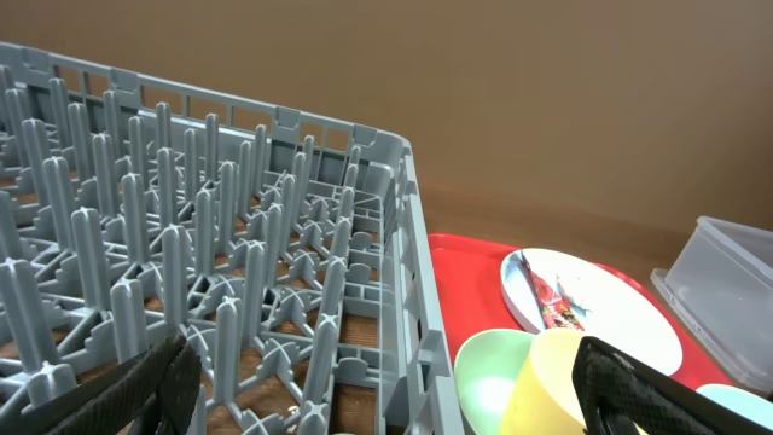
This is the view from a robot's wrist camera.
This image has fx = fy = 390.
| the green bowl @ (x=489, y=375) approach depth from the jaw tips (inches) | 5.8 |
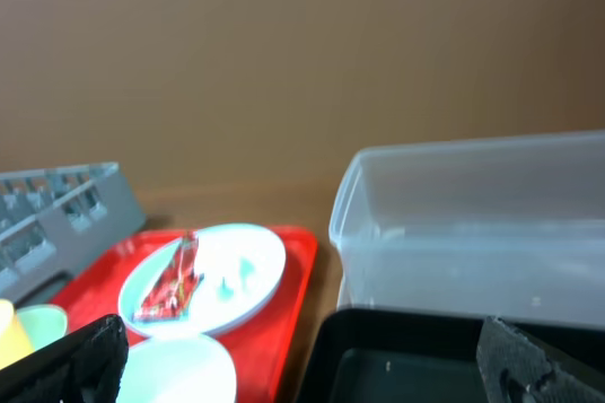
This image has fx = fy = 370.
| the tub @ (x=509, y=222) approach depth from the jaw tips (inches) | 11.4 |
